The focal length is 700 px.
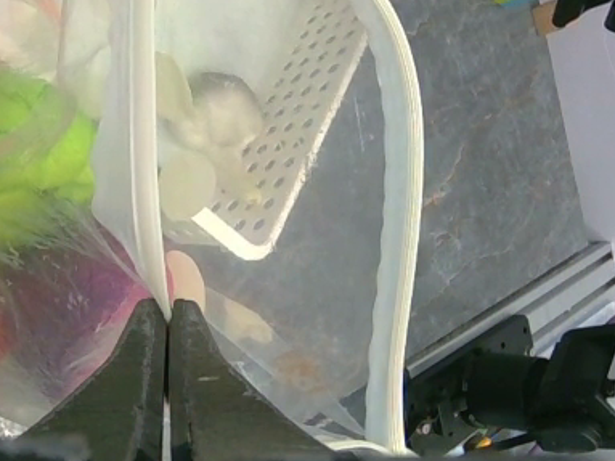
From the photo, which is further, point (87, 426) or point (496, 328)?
point (496, 328)

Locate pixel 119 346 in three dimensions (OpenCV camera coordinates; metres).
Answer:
(-0.031, 0.019, 0.111)

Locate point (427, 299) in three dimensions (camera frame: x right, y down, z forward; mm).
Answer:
(98, 58, 619)

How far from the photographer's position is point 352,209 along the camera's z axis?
1.815 ft

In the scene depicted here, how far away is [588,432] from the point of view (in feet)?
1.773

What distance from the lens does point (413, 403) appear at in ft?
1.921

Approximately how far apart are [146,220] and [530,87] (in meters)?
0.698

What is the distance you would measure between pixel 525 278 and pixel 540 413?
0.643 feet

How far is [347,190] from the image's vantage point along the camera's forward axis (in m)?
0.550

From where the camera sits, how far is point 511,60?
73.6 cm

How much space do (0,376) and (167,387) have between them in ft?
0.530

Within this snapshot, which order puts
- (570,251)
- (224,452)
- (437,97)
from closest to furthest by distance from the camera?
1. (224,452)
2. (437,97)
3. (570,251)

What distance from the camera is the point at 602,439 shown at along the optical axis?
1.778 ft

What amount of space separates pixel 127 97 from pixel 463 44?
597mm

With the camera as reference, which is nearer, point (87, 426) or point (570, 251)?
point (87, 426)

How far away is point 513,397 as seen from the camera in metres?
0.593

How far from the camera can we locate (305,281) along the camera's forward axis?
1.680ft

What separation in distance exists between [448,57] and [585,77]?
22.0 cm

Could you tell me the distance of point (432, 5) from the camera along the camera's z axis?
25.51 inches

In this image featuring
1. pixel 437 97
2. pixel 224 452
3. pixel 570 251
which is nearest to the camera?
pixel 224 452

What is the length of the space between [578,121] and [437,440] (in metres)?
0.415

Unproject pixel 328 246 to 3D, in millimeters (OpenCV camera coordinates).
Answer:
(13, 12, 533)

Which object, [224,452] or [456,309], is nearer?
[224,452]
